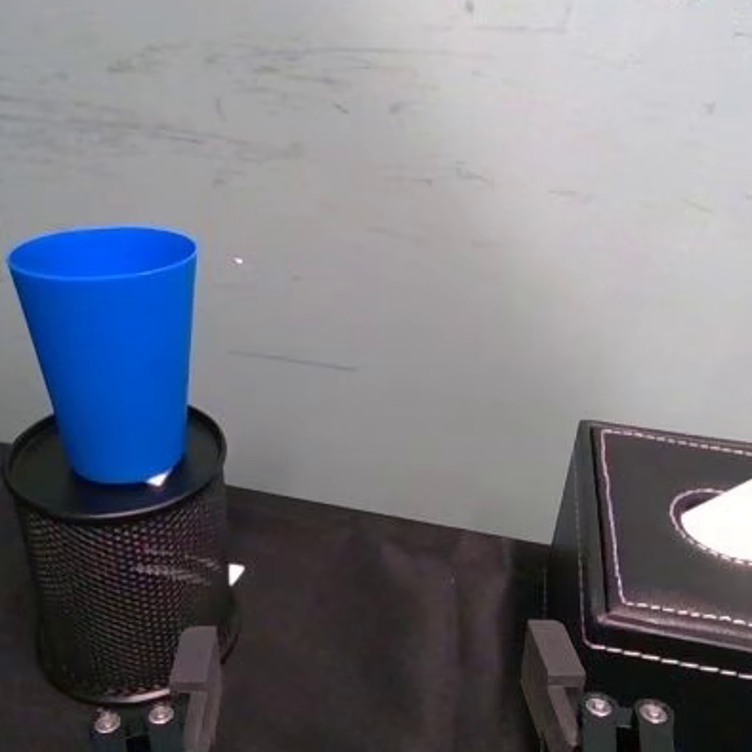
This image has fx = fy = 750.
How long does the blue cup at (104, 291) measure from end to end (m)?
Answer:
0.09 m
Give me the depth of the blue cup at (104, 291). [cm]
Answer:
23 cm
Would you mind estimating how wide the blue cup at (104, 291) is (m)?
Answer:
0.05 m
